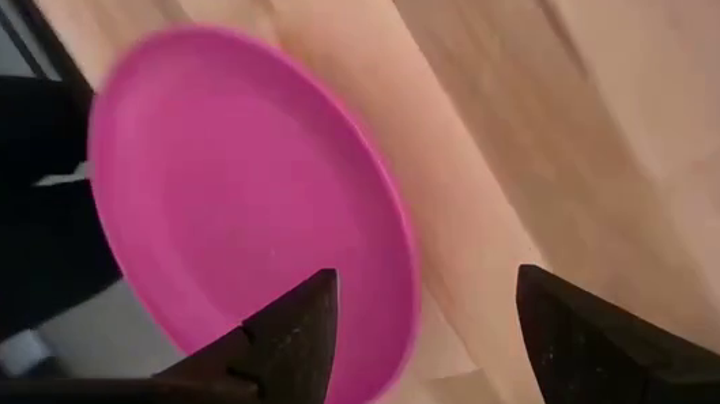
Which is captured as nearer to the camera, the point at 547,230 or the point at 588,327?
the point at 588,327

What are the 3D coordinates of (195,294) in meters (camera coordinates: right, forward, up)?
(-0.087, 0.241, -0.050)

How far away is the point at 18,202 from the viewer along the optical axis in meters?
0.548

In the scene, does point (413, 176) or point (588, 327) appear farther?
point (413, 176)

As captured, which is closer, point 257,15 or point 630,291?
point 630,291

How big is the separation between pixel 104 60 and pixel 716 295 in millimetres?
300

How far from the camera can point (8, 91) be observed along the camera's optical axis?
56.7 centimetres

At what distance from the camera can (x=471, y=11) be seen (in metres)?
0.151

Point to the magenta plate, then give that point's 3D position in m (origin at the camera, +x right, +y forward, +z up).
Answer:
(242, 223), at (-0.056, 0.219, -0.011)

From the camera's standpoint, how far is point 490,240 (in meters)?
0.175

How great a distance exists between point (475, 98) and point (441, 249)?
0.065m

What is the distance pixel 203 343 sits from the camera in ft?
0.813

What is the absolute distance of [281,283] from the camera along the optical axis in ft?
0.718

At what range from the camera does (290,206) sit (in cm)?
20.1

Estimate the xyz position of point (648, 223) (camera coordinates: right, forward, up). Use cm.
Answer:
(9.7, 14.3, -0.7)

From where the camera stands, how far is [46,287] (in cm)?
57.1

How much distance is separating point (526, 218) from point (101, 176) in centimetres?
21.1

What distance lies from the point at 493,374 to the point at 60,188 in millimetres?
597
